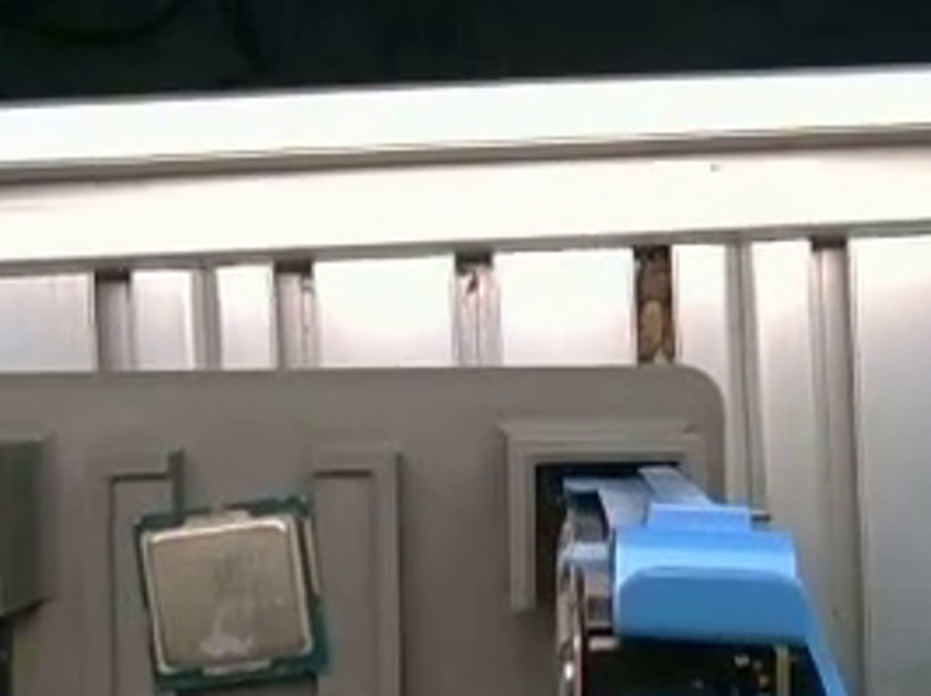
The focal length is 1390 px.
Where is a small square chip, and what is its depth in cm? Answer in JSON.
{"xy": [229, 589], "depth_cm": 28.8}
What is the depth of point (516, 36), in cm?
113.5
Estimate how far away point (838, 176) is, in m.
0.31
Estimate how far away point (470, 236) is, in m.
0.31
